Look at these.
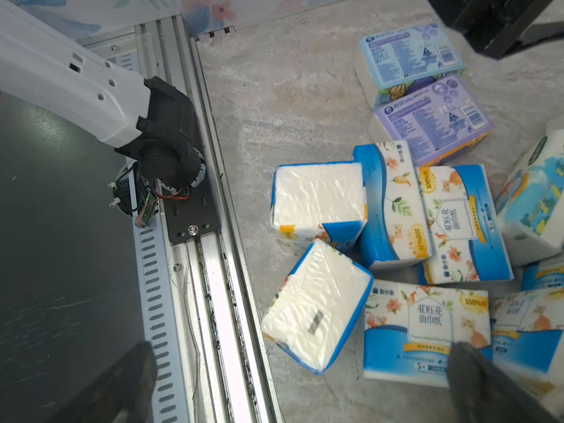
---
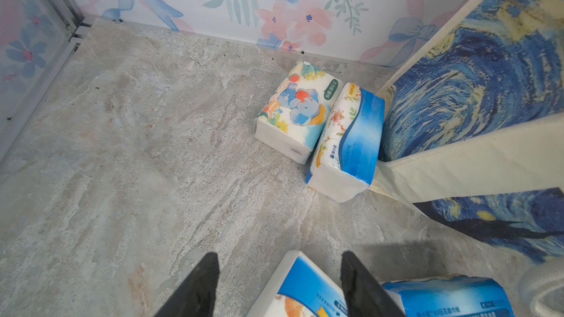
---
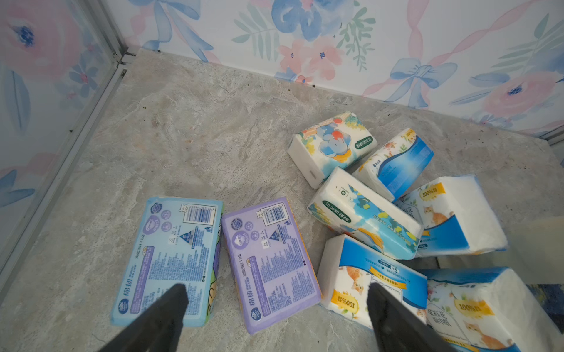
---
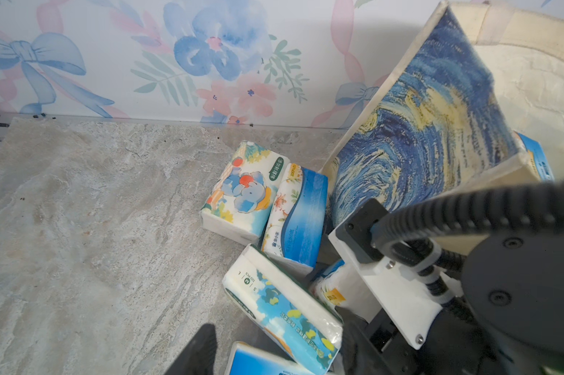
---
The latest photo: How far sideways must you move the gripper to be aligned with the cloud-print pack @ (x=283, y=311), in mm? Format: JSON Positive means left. {"left_mm": -4}
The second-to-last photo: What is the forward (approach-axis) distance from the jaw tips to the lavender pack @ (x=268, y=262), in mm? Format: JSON {"result_mm": 117}
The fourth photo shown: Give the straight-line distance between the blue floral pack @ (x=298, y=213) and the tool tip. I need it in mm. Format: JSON {"result_mm": 232}
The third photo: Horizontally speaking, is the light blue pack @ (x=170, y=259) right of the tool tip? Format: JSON {"result": false}
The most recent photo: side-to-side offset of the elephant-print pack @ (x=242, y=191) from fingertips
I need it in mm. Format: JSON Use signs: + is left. {"left_mm": 55}
